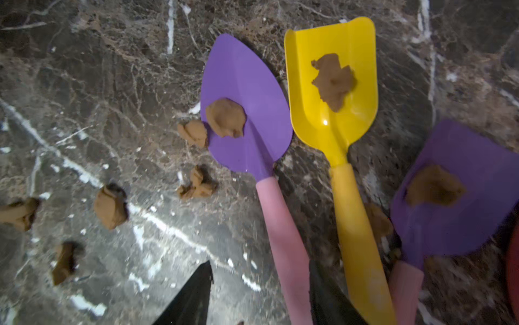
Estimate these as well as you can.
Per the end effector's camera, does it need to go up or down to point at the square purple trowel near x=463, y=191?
up
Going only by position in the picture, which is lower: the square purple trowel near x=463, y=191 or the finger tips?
The finger tips.
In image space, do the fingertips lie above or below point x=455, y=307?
Above.
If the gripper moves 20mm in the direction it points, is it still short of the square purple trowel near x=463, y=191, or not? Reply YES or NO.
YES.
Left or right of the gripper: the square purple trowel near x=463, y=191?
right
